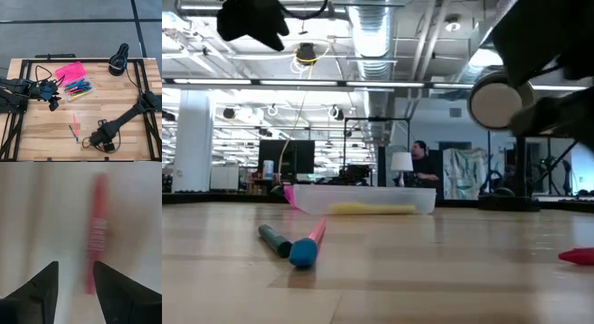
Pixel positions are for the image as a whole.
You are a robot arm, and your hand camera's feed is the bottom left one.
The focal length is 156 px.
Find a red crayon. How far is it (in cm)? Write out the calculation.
Location: (96, 249)
Edge pixels: (90, 293), (104, 173)
Span in pixels = sqrt((104 - 90)^2 + (293 - 173)^2) = 121 px
Actual span: about 9.3 cm
Depth = focal length * actual span / span in pixels = 156 * 9.3 / 121 = 12.0 cm
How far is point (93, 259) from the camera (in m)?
0.119
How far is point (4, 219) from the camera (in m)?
0.114
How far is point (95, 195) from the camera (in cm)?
10.2
